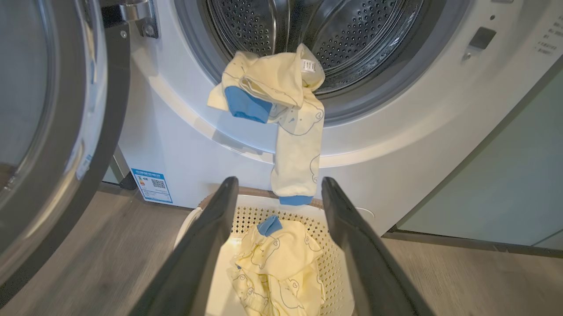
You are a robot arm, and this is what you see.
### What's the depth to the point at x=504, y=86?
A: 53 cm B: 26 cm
B

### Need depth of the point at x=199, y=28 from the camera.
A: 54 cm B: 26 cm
B

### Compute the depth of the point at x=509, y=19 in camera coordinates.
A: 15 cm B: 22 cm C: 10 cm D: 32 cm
B

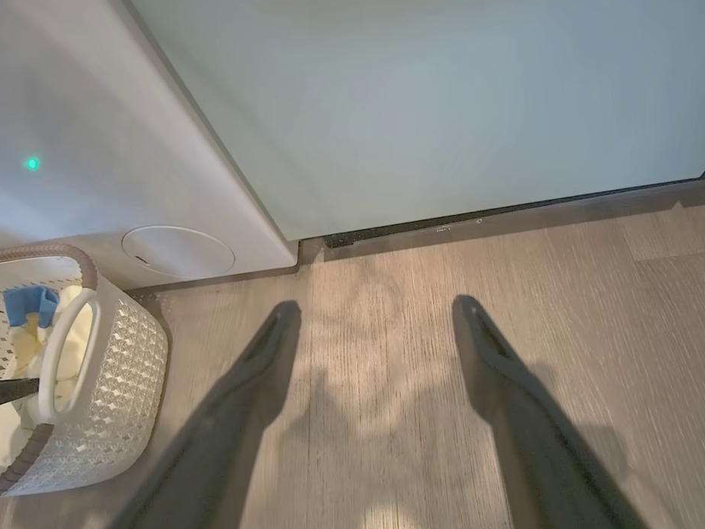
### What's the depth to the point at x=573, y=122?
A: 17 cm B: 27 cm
B

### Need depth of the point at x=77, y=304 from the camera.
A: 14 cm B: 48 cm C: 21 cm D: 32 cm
D

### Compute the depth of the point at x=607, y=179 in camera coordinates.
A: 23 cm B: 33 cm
B

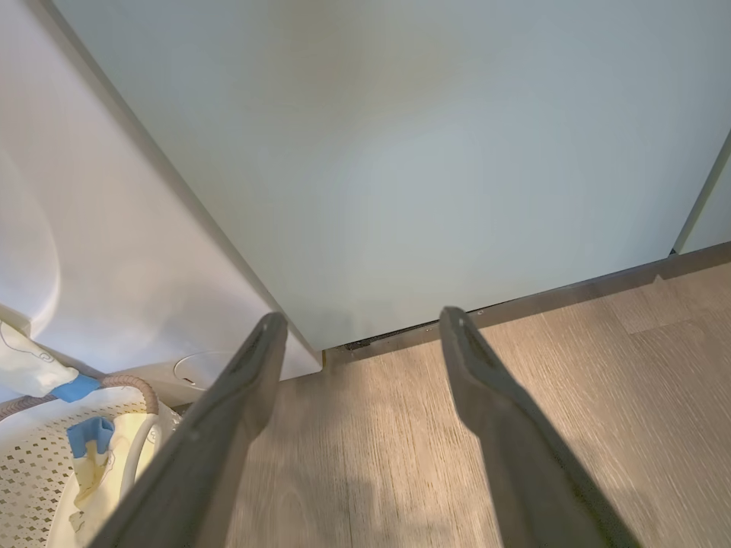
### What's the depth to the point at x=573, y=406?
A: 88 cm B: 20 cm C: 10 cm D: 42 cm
D

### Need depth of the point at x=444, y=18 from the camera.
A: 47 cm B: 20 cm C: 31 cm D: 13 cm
B

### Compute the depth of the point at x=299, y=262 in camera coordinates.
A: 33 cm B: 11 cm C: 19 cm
A

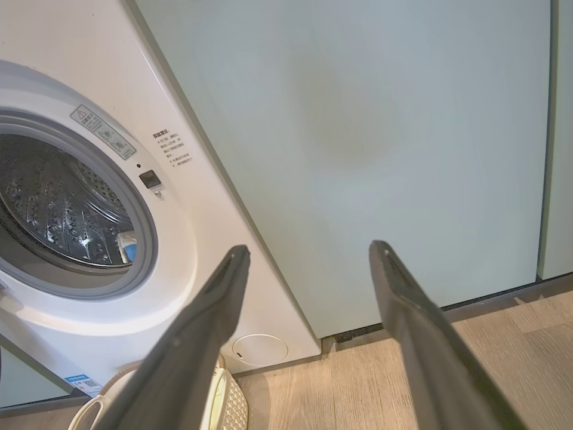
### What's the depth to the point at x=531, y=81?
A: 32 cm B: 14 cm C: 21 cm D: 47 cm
A

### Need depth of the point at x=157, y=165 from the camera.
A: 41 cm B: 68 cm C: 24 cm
A

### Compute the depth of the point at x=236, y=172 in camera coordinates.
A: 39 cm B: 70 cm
A

